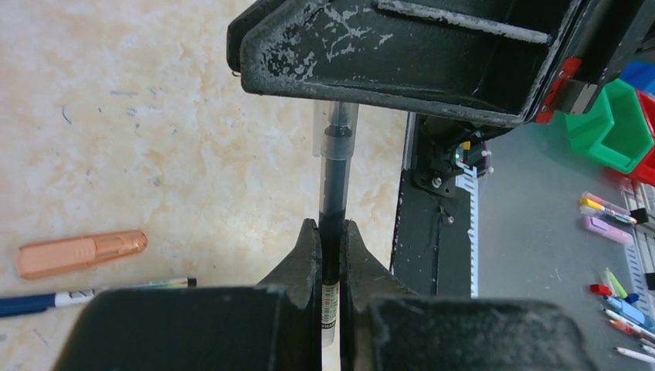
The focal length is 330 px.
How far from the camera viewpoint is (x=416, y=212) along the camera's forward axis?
0.43 metres

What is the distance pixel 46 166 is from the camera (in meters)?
0.29

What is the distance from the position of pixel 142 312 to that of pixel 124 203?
12.48 inches

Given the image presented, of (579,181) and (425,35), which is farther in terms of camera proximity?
(579,181)

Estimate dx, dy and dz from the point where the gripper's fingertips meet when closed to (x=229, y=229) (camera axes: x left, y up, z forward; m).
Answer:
(0.102, -0.025, 0.182)

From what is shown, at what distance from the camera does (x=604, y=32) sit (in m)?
0.09

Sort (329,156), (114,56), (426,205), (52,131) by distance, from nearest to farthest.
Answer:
(329,156) < (52,131) < (114,56) < (426,205)

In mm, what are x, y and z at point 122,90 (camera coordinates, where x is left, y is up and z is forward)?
(215, 98, 337)

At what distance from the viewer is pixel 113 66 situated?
1.124 feet

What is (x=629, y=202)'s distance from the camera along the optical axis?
2.176ft

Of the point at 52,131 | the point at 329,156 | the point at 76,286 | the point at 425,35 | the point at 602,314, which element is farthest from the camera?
the point at 602,314

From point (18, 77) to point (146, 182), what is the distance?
0.482ft

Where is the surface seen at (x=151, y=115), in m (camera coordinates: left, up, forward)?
(0.186, 0.072, 0.341)

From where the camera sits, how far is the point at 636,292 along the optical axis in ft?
1.82

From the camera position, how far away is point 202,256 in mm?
311

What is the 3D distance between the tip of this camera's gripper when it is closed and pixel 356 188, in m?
0.26

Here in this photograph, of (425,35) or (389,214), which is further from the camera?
(389,214)

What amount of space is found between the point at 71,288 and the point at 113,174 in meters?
0.10

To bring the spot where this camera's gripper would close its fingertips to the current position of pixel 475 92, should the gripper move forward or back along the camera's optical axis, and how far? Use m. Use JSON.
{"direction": "back", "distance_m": 0.053}

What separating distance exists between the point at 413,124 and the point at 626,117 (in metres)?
0.50

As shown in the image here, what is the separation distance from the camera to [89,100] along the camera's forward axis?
12.64 inches

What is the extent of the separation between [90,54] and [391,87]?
380 mm

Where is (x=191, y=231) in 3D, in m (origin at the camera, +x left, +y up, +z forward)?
(0.134, -0.043, 0.315)

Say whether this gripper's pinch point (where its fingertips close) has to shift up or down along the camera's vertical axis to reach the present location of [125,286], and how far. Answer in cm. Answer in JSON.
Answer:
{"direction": "down", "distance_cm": 6.5}

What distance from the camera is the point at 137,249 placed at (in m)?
0.28

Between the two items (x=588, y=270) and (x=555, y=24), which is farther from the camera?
(x=588, y=270)

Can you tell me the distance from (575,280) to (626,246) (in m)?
0.19
